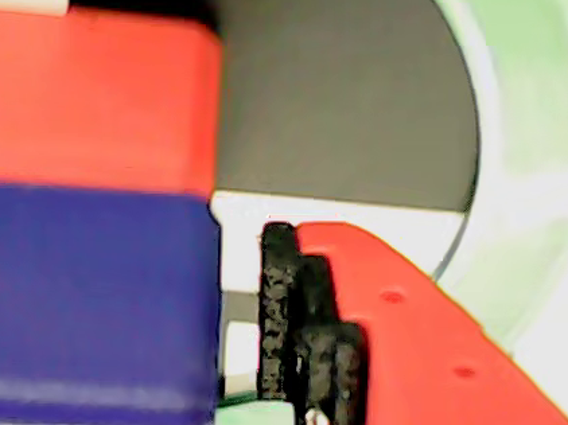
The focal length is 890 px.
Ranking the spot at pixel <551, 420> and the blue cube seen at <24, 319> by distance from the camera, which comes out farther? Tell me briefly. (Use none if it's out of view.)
That would be the blue cube seen at <24, 319>.

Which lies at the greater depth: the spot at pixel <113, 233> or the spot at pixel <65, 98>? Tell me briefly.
The spot at pixel <65, 98> is more distant.

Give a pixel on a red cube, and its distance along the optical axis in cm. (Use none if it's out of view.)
<53, 93>, 14.8 cm

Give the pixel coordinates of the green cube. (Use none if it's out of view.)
none

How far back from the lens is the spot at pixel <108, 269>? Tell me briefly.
It's 12.2 cm away.

